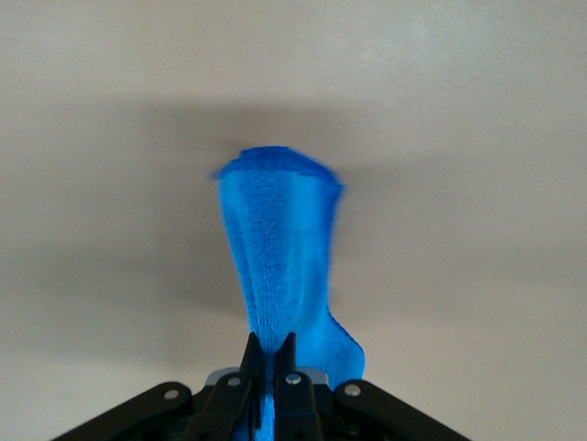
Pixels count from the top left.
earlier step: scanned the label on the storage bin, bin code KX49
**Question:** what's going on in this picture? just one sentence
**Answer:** a black two-fingered gripper is pinching a bright blue cloth above a plain, pale surface with soft shadows on it.

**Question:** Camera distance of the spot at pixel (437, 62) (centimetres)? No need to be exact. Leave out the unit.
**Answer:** 24

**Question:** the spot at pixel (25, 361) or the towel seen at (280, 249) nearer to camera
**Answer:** towel seen at (280, 249)

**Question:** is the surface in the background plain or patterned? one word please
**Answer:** plain

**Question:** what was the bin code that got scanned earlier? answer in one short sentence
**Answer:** the bin code was KX49.

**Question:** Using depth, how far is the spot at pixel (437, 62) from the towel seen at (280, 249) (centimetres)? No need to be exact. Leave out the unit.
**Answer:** 18

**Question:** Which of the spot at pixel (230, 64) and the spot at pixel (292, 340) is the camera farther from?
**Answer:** spot at pixel (230, 64)

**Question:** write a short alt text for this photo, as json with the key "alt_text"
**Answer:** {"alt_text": "a black gripper holding a blue cloth over a plain pale surface"}

